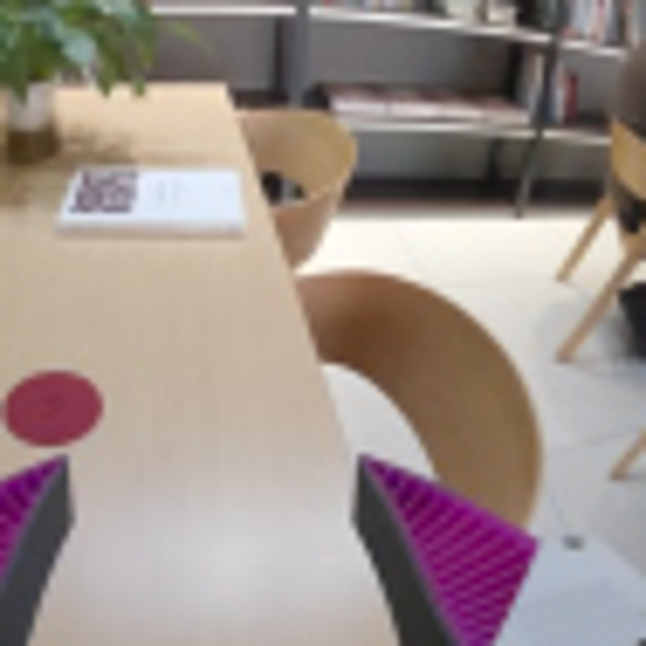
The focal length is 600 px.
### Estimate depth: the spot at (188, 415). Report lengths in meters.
0.505 m.

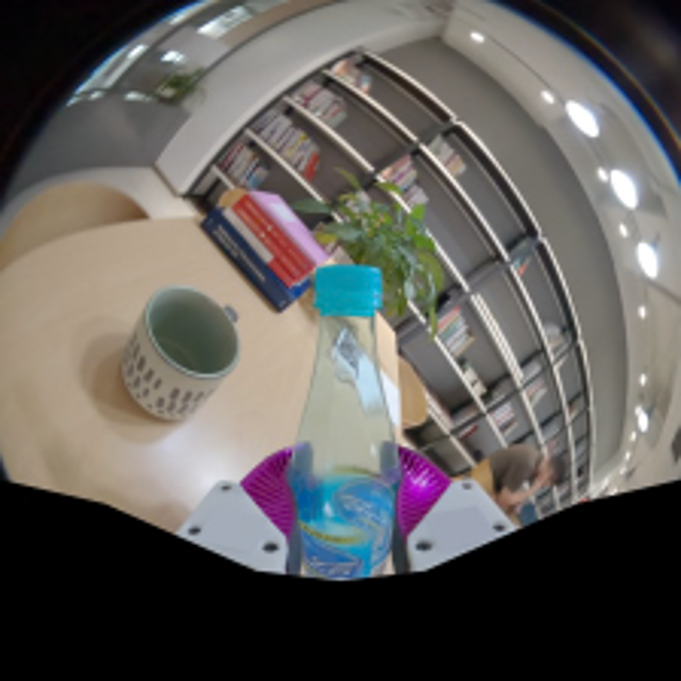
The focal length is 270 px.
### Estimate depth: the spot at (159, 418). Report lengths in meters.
0.203 m.

